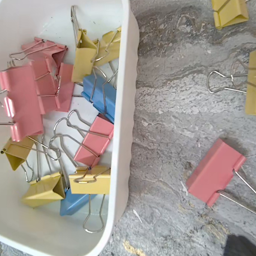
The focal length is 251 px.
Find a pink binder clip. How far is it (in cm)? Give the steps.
Pixel: (20, 104)
Endpoints: (4, 106), (39, 99)
Span in pixels = √((39 − 4)² + (106 − 99)²) = 36 px
True span ≈ 2.5 cm
Distance = focal length × true span ÷ span in pixels = 251 × 2.5 ÷ 36 = 17.4 cm
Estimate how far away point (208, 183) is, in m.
0.216
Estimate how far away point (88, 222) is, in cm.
26.3
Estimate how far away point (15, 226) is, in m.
0.259
